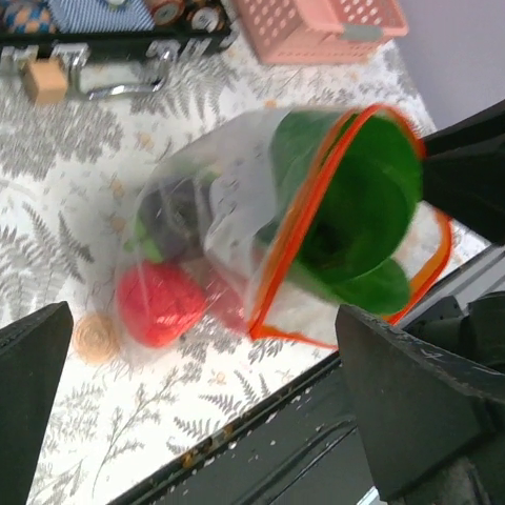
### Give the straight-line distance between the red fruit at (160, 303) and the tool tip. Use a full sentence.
From the end effector fingertips to the red fruit at (160, 303) it is 7.2 inches.

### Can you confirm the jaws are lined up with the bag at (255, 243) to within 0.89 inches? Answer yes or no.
no

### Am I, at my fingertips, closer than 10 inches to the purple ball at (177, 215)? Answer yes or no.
yes

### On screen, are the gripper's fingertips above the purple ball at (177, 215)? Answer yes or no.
No.

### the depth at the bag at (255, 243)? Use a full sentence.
The camera is separated from the bag at (255, 243) by 8.8 inches.

